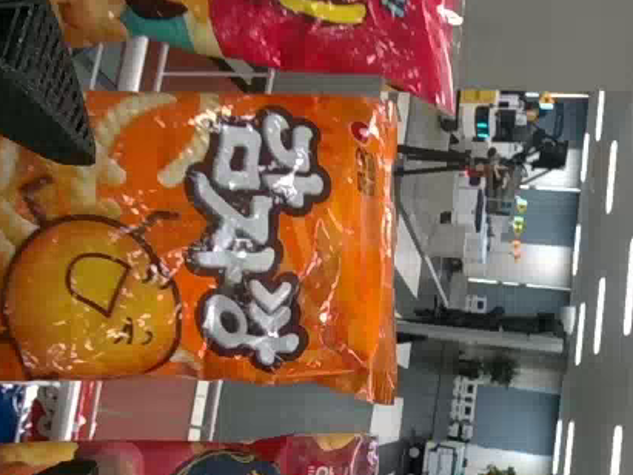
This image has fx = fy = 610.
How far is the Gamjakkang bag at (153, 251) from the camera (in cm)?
27.9
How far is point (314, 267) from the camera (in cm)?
29.2
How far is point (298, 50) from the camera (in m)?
0.294
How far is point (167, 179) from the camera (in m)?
0.269
